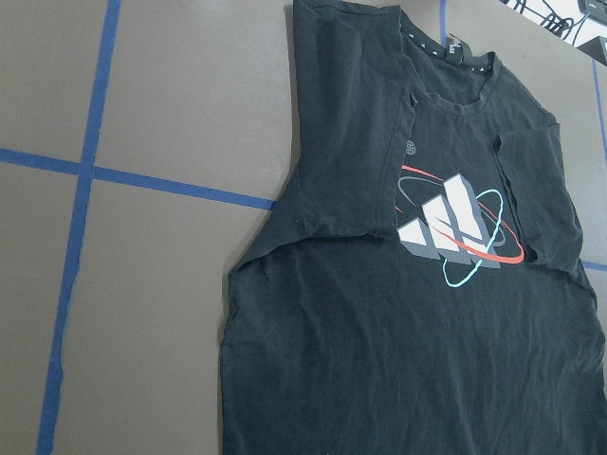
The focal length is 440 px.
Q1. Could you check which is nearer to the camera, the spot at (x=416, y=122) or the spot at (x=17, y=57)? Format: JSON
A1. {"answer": "spot at (x=17, y=57)"}

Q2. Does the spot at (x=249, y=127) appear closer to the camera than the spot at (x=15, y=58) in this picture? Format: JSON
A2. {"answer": false}

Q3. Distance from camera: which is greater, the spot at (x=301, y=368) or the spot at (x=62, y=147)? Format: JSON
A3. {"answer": "spot at (x=301, y=368)"}

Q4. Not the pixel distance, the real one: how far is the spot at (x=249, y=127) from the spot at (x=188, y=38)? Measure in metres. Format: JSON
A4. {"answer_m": 0.095}

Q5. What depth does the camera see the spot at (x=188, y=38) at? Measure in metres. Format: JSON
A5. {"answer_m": 0.397}

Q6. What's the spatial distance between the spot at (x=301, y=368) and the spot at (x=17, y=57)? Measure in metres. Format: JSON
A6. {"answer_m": 0.331}

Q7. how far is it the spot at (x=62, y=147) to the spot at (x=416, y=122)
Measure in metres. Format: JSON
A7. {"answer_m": 0.379}

